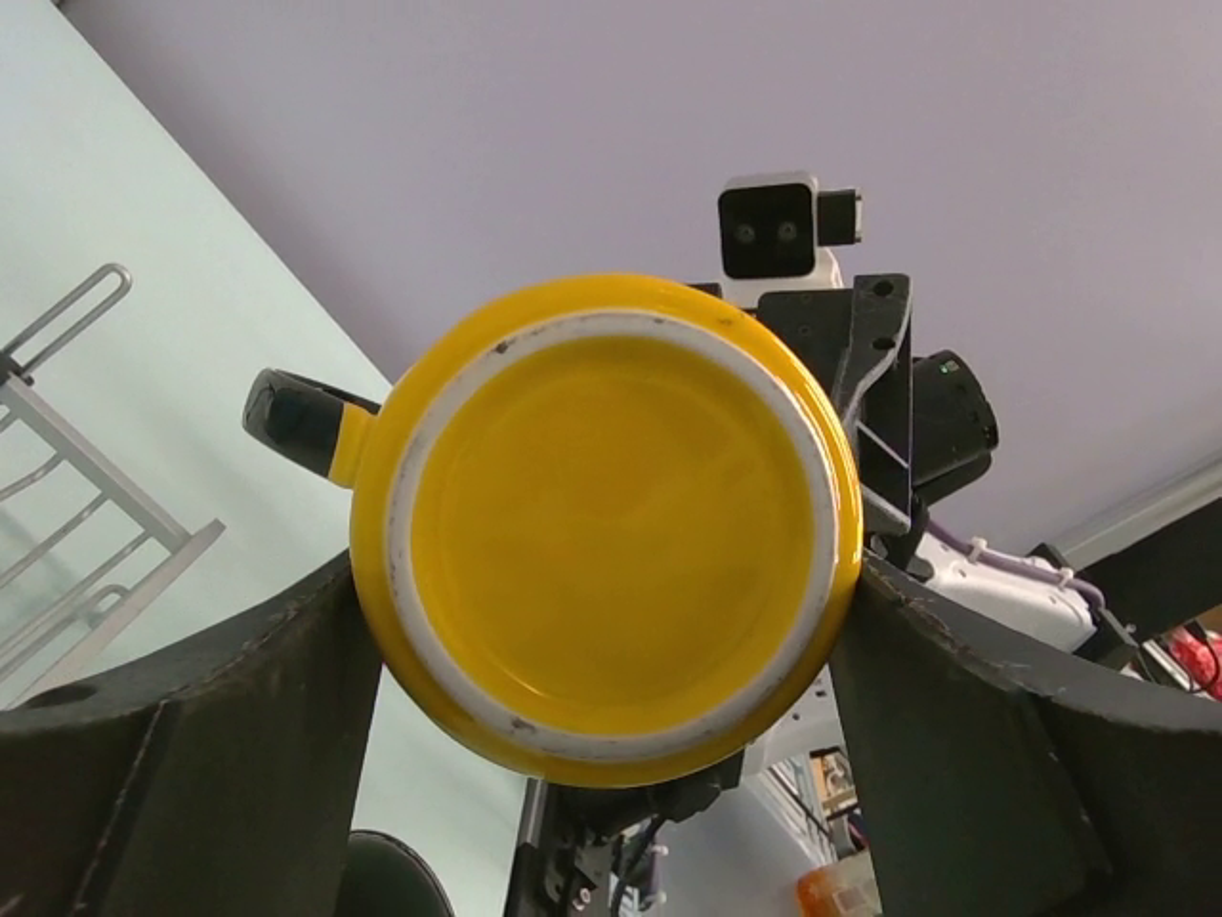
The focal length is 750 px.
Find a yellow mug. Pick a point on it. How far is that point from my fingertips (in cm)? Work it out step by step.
Where the fingertips would meet: at (608, 553), depth ≈ 14.9 cm
Yellow mug: at (604, 486), depth ≈ 12.0 cm
Forward = object depth - fingertip depth = 12.0 - 14.9 = -2.9 cm
Right of the fingertips ≈ 0.0 cm
Down from the fingertips ≈ -1.4 cm
Distance = sqrt(forward^2 + right^2 + down^2) = sqrt((-2.9)^2 + 0.0^2 + (-1.4)^2) = 3.2 cm
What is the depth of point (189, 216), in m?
0.60
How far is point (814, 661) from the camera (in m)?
0.12
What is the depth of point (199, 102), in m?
0.67
